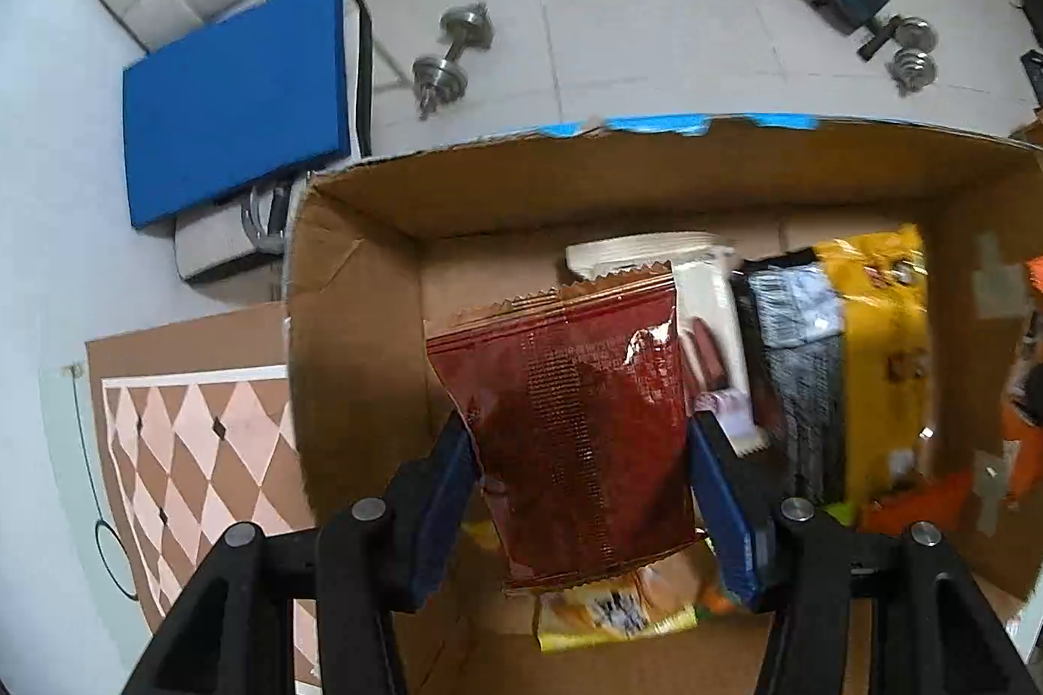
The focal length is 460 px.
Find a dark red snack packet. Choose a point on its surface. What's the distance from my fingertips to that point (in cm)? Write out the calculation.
Where the fingertips would meet: pixel (578, 417), depth ~ 13.1 cm
Dark red snack packet: pixel (566, 389), depth ~ 10.4 cm
Ahead = object depth - fingertip depth = 10.4 - 13.1 = -2.7 cm
Right of the fingertips ~ -0.3 cm
Down from the fingertips ~ -1.4 cm
Total distance = sqrt(ahead**2 + right**2 + down**2) = sqrt((-2.7)**2 + (-0.3)**2 + (-1.4)**2) = 3.1 cm
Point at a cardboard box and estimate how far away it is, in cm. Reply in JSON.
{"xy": [398, 244], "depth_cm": 20.9}
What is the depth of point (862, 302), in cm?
18.9
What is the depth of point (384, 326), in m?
0.191
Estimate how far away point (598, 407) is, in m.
0.105
